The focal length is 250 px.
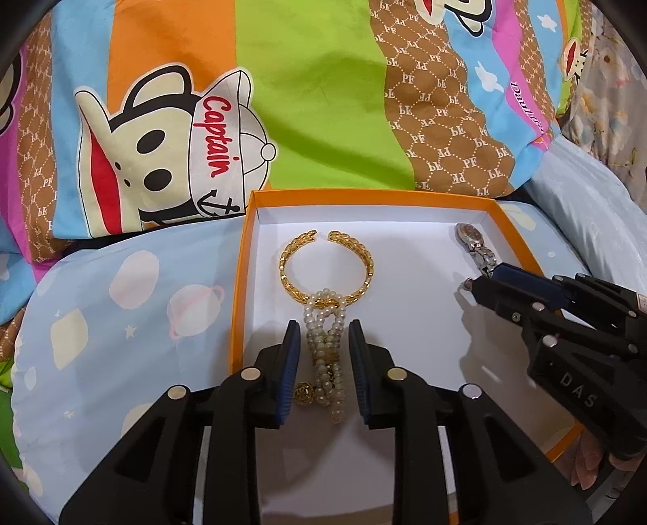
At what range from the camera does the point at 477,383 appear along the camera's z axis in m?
0.117

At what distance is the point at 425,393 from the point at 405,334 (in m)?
0.077

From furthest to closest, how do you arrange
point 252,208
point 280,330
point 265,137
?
point 265,137
point 252,208
point 280,330

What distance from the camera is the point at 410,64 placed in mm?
200

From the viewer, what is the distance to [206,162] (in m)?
0.186

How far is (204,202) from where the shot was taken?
19.1 centimetres

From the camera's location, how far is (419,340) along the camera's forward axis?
0.440 ft

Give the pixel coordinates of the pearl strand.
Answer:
[327, 355]

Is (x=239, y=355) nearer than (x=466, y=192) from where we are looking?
Yes

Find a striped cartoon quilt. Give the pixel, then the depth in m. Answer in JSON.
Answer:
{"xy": [282, 100], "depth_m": 0.190}

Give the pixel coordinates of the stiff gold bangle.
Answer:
(284, 264)

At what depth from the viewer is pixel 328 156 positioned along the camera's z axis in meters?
0.223

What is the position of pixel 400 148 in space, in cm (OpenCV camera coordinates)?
(8.0, -11.7, 22.8)

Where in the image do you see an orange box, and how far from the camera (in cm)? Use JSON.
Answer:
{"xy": [239, 283], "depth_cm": 11.7}

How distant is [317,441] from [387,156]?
0.239 m

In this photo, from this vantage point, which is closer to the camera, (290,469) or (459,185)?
(290,469)

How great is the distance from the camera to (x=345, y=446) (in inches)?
3.80

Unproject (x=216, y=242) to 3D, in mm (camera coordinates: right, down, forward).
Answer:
(-76, -14, 165)

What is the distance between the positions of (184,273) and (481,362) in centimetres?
20.2

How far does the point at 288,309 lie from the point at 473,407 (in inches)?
4.29

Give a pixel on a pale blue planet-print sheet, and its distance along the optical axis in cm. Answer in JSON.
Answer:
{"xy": [121, 306], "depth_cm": 12.7}

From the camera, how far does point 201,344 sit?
0.122m
